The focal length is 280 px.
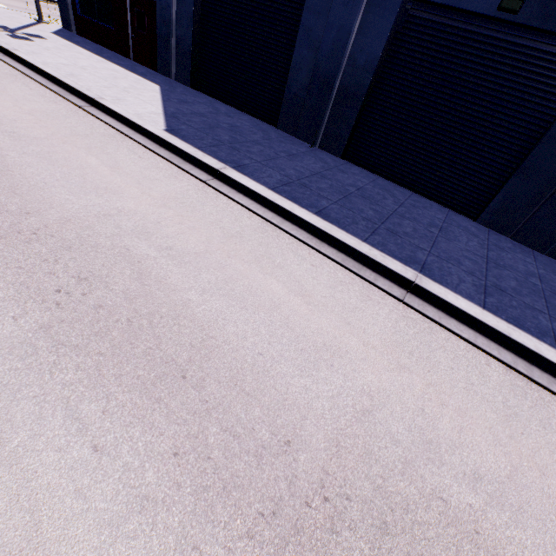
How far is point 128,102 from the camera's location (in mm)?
8750

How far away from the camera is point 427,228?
729cm

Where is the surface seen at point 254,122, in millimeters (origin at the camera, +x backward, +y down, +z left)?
(-10945, -6140, 906)

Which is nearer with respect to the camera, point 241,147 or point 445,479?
point 445,479

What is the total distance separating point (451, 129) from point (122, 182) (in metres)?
9.26

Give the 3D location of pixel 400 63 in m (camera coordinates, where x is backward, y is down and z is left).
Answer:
(-8.46, -6.52, -3.74)

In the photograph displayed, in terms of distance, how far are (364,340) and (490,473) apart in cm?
196

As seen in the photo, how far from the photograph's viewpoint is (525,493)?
3047 millimetres

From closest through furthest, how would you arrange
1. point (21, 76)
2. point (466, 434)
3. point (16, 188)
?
point (466, 434) → point (16, 188) → point (21, 76)

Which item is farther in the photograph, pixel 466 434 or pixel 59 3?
pixel 59 3

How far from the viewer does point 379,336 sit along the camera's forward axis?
4.26 meters

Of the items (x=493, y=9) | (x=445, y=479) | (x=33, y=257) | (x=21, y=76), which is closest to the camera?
(x=445, y=479)

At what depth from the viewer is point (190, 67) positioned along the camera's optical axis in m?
12.2

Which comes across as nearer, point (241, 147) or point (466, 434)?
point (466, 434)

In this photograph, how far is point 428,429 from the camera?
3.32 metres

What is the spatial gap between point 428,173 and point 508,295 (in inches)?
207

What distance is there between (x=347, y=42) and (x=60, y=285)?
398 inches

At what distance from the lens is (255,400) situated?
3049 millimetres

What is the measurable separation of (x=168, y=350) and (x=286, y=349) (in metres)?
1.44

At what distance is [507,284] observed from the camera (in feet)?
20.0

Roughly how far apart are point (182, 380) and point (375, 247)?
4.52 m

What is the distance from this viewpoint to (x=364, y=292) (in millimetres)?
5000

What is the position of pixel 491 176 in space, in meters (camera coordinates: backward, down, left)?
(-8.41, -3.06, -6.46)
